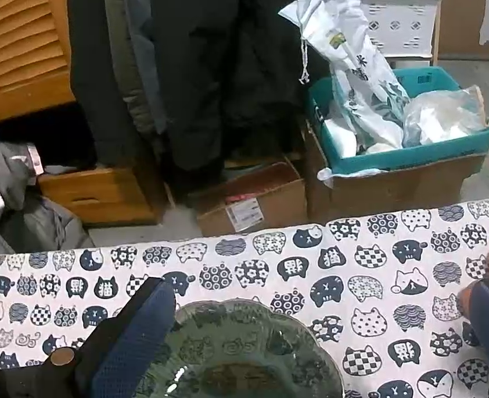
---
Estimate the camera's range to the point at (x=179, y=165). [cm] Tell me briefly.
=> The camera is 68.9 centimetres from the point at (x=179, y=165).
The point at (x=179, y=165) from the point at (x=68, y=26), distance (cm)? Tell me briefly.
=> Best guess: 38.1 centimetres.
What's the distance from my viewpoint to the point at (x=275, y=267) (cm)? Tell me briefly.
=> Approximately 43.8 centimetres.
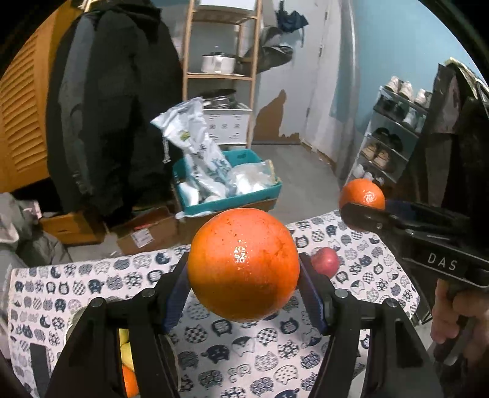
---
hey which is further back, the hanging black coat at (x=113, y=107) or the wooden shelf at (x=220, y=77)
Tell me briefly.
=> The more distant is the wooden shelf.
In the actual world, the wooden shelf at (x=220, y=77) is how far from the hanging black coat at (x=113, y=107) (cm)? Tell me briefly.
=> Just about 44.5 centimetres.
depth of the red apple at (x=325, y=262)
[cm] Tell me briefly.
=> Its depth is about 35.9 centimetres.
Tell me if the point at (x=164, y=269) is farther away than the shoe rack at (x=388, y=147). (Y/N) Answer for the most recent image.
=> N
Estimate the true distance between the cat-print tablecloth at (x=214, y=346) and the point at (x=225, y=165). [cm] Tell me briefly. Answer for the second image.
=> My estimate is 59.2 centimetres.
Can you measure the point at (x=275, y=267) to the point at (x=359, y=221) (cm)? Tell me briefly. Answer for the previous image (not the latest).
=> Looks like 12.4 centimetres.
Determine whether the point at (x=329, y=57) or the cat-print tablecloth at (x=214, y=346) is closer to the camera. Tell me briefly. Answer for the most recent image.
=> Pretty sure it's the cat-print tablecloth at (x=214, y=346).
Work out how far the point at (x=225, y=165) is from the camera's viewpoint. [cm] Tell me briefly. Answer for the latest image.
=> The point at (x=225, y=165) sits about 69.5 centimetres away.
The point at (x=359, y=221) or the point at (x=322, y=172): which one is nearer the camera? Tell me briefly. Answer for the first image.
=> It looks like the point at (x=359, y=221) is nearer.
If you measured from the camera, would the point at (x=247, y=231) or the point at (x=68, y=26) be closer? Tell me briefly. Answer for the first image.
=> The point at (x=68, y=26) sits closer.
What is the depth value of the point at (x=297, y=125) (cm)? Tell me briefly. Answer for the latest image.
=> Around 178.5 centimetres.
